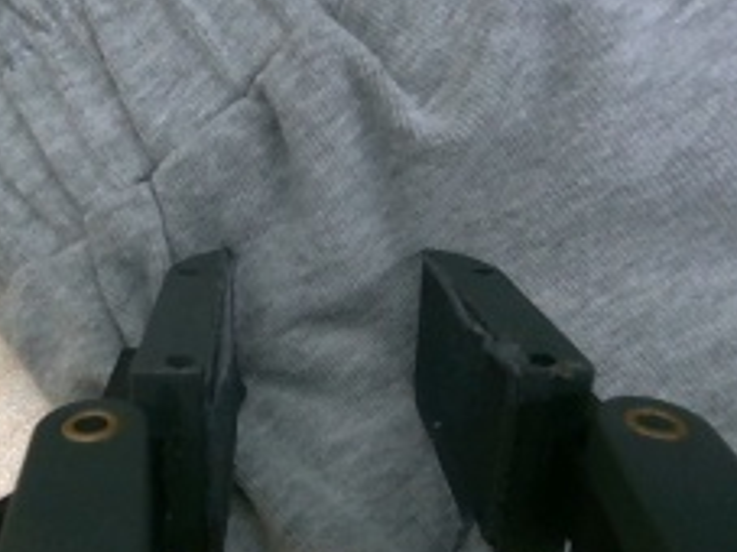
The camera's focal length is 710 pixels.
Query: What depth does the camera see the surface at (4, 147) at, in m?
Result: Roughly 0.102m
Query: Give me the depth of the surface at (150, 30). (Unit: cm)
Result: Roughly 11.0cm
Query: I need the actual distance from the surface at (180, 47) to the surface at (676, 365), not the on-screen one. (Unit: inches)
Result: Roughly 3.5in
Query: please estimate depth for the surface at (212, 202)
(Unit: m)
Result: Roughly 0.102m
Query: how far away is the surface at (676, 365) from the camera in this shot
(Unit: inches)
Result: Roughly 4.2in
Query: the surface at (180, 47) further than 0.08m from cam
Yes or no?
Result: Yes
